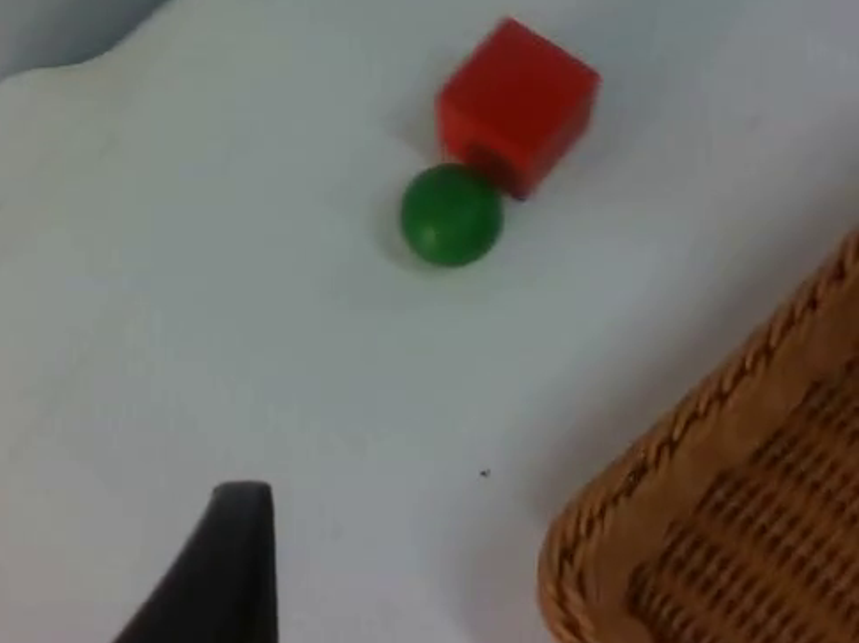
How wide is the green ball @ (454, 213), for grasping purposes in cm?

4.3 cm

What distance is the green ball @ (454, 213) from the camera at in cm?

44.7 cm

